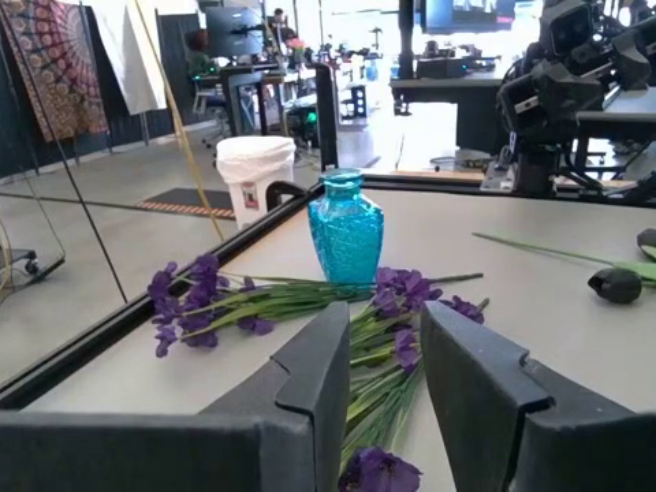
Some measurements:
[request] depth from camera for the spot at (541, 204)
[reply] Roughly 0.675 meters from the viewpoint.
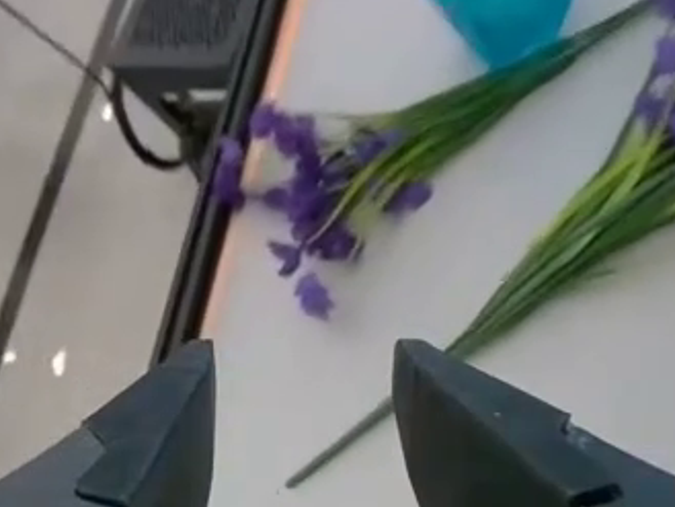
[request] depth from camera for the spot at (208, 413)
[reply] Roughly 0.089 meters from the viewpoint.
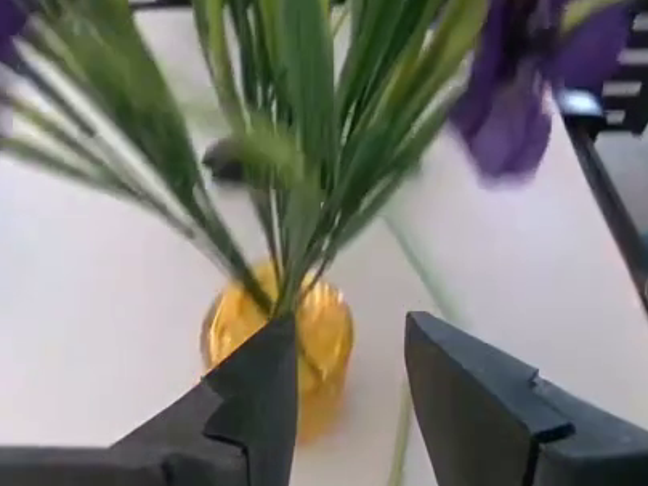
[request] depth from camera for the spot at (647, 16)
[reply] Roughly 0.581 meters from the viewpoint.
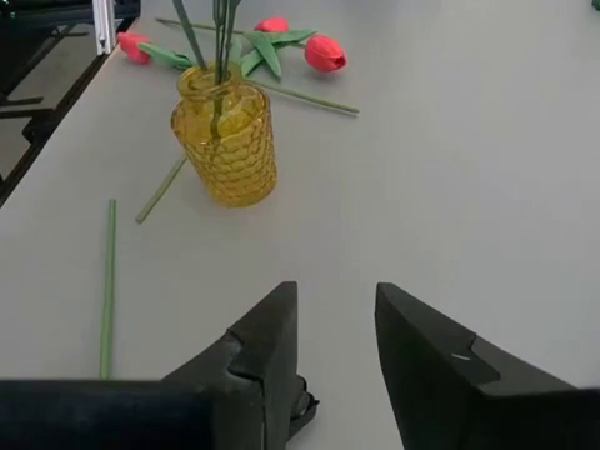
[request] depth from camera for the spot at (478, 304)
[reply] Roughly 0.246 meters from the viewpoint.
